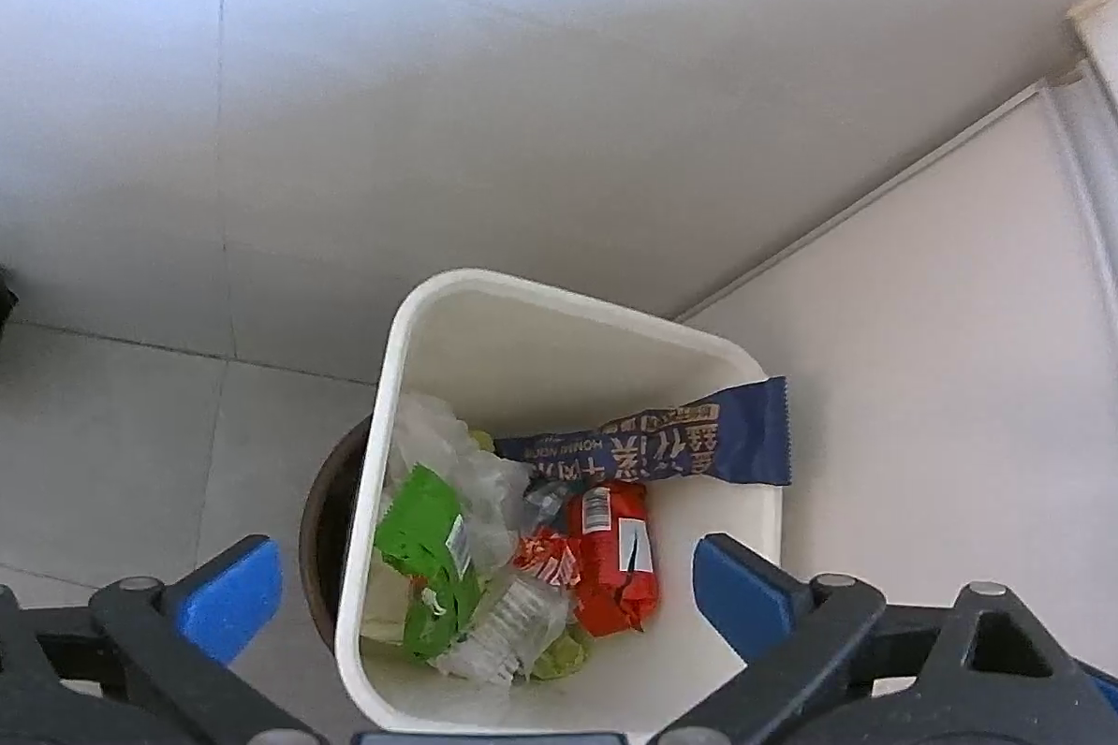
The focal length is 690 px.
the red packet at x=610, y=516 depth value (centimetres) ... 38.2
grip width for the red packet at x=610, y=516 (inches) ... 1.6
